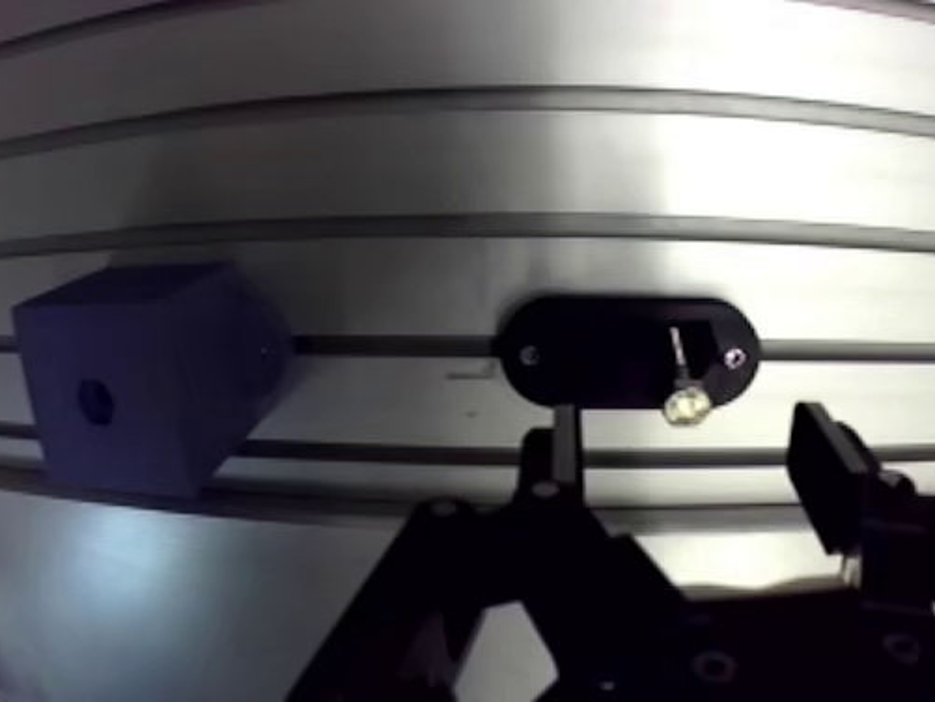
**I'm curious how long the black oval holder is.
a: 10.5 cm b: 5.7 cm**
a: 10.5 cm

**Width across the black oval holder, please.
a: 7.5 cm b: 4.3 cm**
b: 4.3 cm

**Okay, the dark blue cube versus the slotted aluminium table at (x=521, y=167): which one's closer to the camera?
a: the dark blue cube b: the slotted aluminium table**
a: the dark blue cube

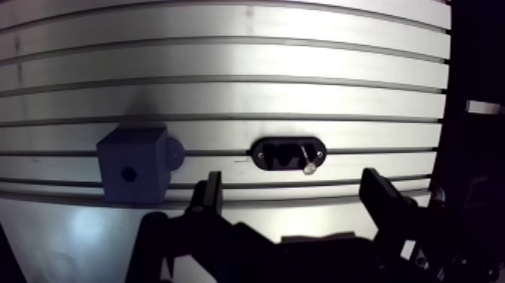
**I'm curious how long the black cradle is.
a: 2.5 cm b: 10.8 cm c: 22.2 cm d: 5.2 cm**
b: 10.8 cm

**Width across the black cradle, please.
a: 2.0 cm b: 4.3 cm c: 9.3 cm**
b: 4.3 cm

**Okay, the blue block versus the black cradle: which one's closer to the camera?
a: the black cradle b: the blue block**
b: the blue block

